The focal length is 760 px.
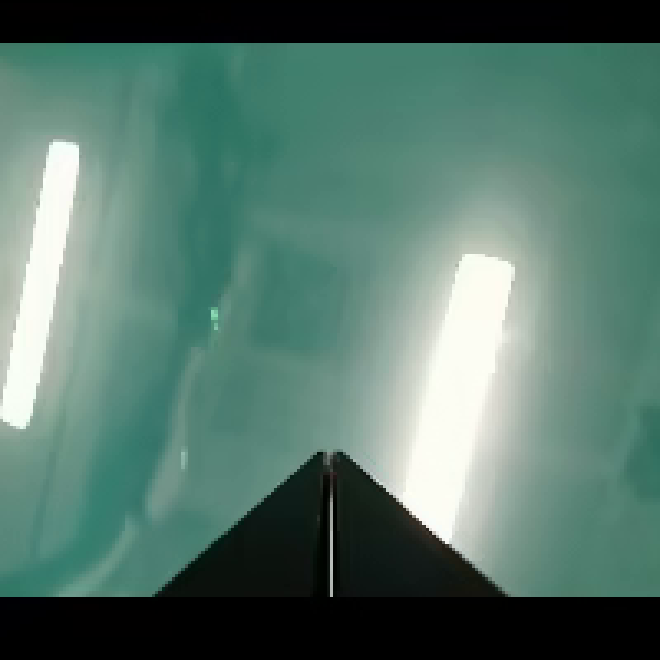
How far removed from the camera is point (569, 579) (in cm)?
34.0

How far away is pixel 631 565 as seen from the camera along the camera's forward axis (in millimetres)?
328

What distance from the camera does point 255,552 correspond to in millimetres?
115

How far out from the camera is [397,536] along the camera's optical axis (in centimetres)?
12.4

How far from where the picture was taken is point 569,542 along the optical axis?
1.115ft

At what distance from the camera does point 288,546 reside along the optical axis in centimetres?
11.8

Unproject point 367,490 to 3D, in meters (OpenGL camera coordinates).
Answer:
(0.007, -0.031, -0.145)

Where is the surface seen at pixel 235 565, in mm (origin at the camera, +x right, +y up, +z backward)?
(-14, -35, -111)

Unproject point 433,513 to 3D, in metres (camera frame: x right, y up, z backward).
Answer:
(0.050, -0.089, -0.367)

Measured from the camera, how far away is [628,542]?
12.93 inches

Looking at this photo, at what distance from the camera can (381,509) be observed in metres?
0.135

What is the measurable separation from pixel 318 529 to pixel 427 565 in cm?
2.1

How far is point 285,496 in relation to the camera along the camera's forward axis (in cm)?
14.0
